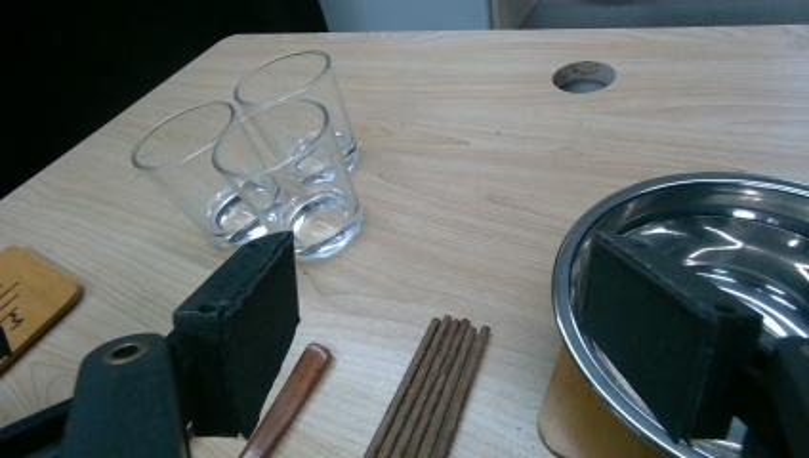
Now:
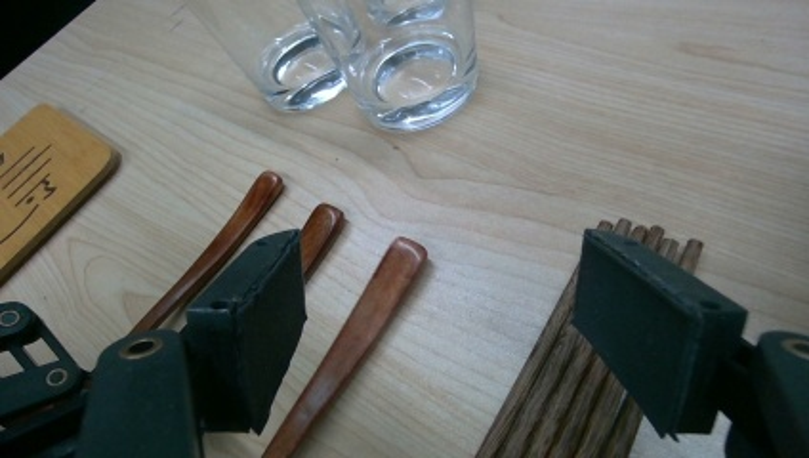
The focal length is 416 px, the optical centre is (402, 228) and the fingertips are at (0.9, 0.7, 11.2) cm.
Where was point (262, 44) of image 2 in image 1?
[207, 197]
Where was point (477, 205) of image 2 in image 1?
[359, 312]
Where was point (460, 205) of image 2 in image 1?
[347, 312]
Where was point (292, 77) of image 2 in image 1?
[232, 221]
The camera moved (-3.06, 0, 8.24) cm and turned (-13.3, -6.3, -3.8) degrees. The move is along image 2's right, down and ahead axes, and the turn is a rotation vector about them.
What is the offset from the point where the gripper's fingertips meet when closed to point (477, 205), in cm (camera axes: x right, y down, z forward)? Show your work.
Match in image 1: (359, 312)
Lens distortion: small
Without the rotation = (359, 312) rotated by (13.3, 6.3, 3.8) degrees = (403, 213)
Shift in x = 403 - 477 = -74 px
Pixels from centre = 403 - 402 = 1 px
Depth = (focal length * move right - pixels from centre * move ahead) / shift = (416 * (-3.06) - 1 * 8.24) / (-74) = (-1272.96 - 8.24) / (-74) = -1281.2 / (-74) = 17.3 cm
Right of the camera = (x - centre x) * depth / focal length = (477 - 402) * 17.3 / 416 = 3.1 cm
Down from the camera = (y - centre y) * depth / focal length = (205 - 228) * 17.3 / 416 = -1.0 cm
Offset = (right, down, depth) - fingertips = (3.1, -1.0, 17.3) - (0.9, 0.7, 11.2) = (2.2, -1.7, 6.1) cm
Between the fingers? no
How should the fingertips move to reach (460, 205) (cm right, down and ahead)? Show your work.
Match in image 1: (347, 312)
Lens distortion: small
Without the rotation = (347, 312) rotated by (13.3, 6.3, 3.8) degrees = (392, 212)
Shift in x = 392 - 460 = -68 px
Pixels from centre = 392 - 402 = -10 px
Depth = (focal length * move right - pixels from centre * move ahead) / shift = (416 * (-3.06) - (-10) * 8.24) / (-68) = (-1272.96 - (-82.4)) / (-68) = -1190.56 / (-68) = 17.5 cm
Right of the camera = (x - centre x) * depth / focal length = (460 - 402) * 17.5 / 416 = 2.4 cm
Down from the camera = (y - centre y) * depth / focal length = (205 - 228) * 17.5 / 416 = -1.0 cm
Offset = (right, down, depth) - fingertips = (2.4, -1.0, 17.5) - (0.9, 0.7, 11.2) = (1.5, -1.7, 6.3) cm
Between the fingers? no
